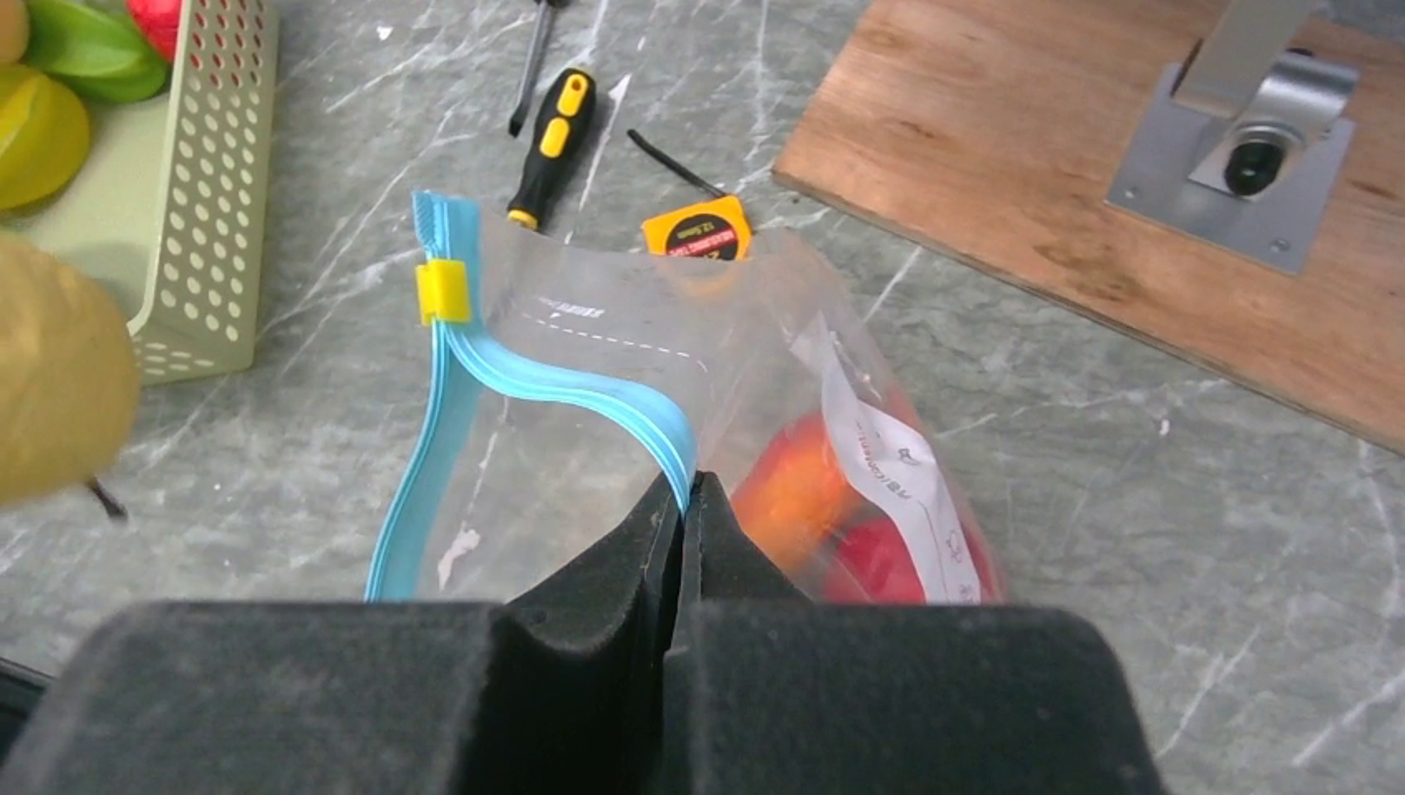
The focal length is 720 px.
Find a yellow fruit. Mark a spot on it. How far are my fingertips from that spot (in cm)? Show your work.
Where the fingertips would meet: at (687, 484), depth ≈ 14.9 cm
Yellow fruit: at (45, 136), depth ≈ 44.7 cm
Forward = object depth - fingertip depth = 44.7 - 14.9 = 29.8 cm
Right of the fingertips ≈ -41.5 cm
Down from the fingertips ≈ -18.1 cm
Straight-line distance = √(forward² + right² + down²) = √(29.8² + (-41.5)² + (-18.1)²) = 54.2 cm
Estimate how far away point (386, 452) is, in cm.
39.9
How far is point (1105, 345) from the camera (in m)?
0.375
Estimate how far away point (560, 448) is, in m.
0.389
